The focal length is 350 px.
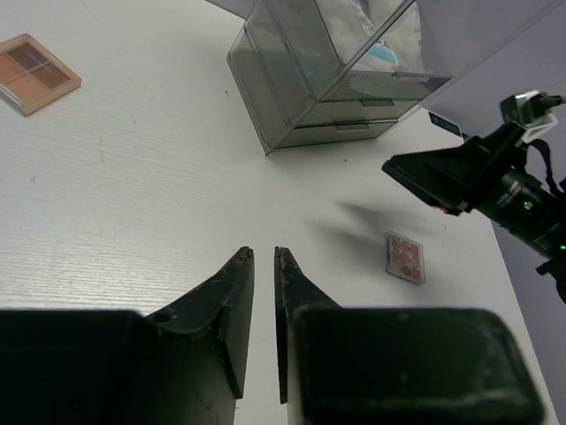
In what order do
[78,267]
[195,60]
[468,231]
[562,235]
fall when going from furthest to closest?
[468,231] → [195,60] → [562,235] → [78,267]

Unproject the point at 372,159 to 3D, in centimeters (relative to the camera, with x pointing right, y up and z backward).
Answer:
(16.2, 9.4, -58.4)

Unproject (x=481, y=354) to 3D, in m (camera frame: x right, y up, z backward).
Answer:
(0.019, -0.013, -0.031)

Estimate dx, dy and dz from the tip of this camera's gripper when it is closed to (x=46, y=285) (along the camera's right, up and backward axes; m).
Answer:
(-0.185, -0.041, -0.135)

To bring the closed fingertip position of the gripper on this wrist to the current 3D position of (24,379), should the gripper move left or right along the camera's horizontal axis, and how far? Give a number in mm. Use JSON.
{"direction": "left", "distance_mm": 17}

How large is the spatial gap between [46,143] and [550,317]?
32.85 inches

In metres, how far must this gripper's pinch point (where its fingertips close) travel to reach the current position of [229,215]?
0.256

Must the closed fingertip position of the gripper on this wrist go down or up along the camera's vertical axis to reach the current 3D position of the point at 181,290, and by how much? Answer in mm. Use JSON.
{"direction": "down", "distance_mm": 56}

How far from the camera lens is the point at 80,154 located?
0.340 meters

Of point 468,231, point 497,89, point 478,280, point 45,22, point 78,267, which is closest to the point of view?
point 78,267

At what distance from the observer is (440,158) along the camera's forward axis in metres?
0.352

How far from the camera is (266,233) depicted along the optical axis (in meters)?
0.416

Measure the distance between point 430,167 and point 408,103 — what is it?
19.4 cm

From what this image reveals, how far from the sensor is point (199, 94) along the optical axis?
17.61 inches

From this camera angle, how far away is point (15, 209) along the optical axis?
29.4 cm

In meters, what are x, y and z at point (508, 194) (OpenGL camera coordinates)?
(0.239, 0.022, -0.353)

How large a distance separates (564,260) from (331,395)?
41.1cm

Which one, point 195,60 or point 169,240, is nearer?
point 169,240

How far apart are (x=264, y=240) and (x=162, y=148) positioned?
157 millimetres

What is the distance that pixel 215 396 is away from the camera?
0.227 ft

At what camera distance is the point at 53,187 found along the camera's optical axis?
316 mm

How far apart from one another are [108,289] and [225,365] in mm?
268

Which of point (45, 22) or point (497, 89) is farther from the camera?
point (497, 89)

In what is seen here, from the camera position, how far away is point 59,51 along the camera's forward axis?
371 mm

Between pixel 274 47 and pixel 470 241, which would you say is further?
pixel 470 241

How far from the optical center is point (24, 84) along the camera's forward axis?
333 millimetres

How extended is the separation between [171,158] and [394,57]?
0.305m
